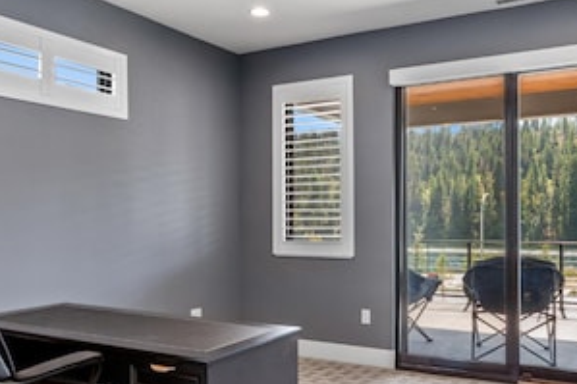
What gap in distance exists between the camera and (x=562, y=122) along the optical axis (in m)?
4.15

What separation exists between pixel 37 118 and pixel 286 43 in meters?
2.36

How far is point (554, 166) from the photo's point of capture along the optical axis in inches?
164

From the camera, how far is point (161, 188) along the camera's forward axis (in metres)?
4.73

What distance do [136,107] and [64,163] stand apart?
80cm

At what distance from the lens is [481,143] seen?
14.6ft

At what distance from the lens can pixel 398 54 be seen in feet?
15.8

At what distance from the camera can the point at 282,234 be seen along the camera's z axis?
5.36 meters

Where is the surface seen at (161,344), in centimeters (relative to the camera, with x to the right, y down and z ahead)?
(-47, 58, 217)

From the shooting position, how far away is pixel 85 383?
2.21 m

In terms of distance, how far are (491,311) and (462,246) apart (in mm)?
559

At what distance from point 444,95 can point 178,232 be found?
2.48 m

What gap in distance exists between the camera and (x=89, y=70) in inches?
166

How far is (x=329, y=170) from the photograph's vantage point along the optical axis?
5132mm

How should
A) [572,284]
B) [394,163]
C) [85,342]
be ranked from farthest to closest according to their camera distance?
1. [394,163]
2. [572,284]
3. [85,342]

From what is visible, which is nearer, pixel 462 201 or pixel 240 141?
pixel 462 201

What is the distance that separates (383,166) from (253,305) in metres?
1.84

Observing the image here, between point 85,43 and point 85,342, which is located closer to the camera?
point 85,342

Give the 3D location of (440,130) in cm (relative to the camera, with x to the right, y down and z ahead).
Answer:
(126, -50, 466)

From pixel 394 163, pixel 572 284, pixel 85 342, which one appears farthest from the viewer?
pixel 394 163

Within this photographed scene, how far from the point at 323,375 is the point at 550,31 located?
124 inches

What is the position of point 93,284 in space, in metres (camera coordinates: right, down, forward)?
(-1.36, 0.66, 4.12)

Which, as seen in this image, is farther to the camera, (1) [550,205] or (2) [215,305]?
(2) [215,305]
